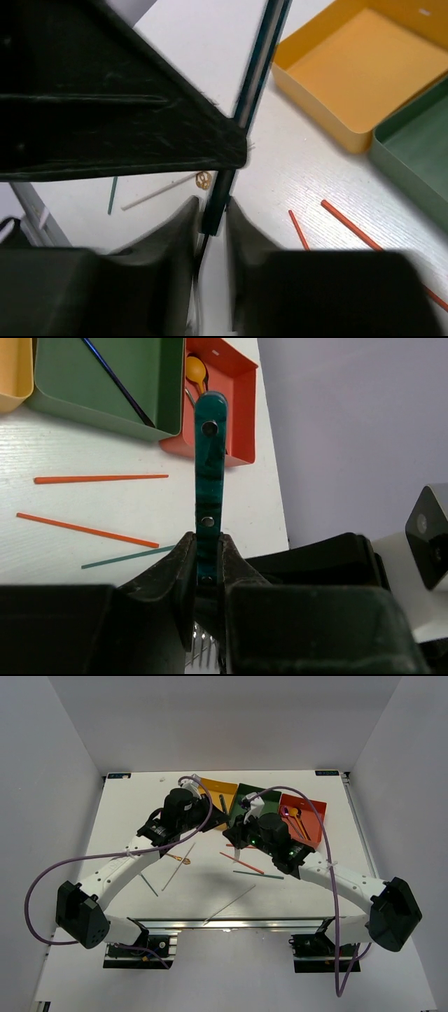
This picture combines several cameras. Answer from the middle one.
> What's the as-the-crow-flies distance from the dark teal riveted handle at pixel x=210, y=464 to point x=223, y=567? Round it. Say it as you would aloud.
five centimetres
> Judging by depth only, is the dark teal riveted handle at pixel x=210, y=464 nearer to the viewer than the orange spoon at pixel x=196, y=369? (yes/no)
yes
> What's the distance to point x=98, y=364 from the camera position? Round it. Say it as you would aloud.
thirty-six centimetres
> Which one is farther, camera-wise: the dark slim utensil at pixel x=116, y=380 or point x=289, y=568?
the dark slim utensil at pixel x=116, y=380
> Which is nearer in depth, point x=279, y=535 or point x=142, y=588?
point x=142, y=588
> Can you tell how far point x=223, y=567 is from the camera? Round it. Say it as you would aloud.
nine centimetres
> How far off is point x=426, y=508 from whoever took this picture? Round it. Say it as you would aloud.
fourteen centimetres
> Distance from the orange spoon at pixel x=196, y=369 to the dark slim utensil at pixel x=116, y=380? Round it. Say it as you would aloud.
sixteen centimetres
